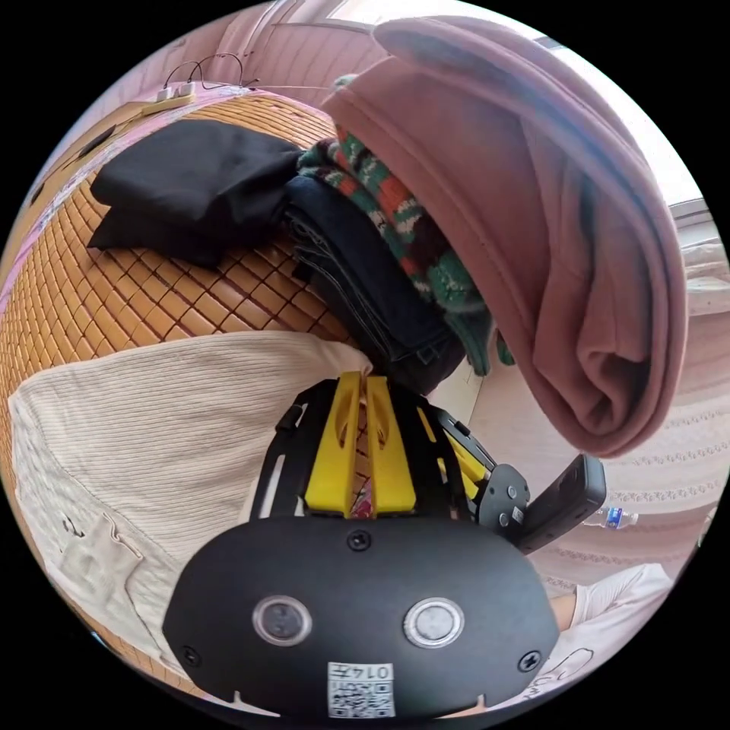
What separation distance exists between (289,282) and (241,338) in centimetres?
8.2

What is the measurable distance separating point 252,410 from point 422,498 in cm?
17.7

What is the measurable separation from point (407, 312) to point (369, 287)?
0.035 m

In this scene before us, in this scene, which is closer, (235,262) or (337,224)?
(337,224)

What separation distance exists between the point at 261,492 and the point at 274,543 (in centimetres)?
2.2

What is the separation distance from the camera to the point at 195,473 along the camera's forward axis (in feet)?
0.469

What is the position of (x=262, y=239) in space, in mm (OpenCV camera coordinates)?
(-126, -156, 207)

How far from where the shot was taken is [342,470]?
69 mm

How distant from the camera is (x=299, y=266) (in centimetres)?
21.6

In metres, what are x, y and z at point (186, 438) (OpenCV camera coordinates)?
(-0.166, 0.060, 0.146)

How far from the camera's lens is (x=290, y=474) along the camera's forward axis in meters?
0.066

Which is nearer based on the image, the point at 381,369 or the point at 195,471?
the point at 195,471

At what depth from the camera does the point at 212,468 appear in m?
0.151

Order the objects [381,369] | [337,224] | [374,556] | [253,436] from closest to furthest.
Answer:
1. [374,556]
2. [337,224]
3. [253,436]
4. [381,369]

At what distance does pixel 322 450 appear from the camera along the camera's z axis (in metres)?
0.076

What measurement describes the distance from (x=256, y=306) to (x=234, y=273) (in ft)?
0.162

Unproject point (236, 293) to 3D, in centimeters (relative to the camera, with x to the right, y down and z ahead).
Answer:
(-13.8, -8.1, 18.9)

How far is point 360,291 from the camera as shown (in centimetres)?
16.3

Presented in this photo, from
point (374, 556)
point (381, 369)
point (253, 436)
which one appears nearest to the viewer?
point (374, 556)

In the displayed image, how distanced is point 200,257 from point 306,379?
182 mm

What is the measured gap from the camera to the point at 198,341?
0.162 metres

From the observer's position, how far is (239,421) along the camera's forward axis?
0.571 ft
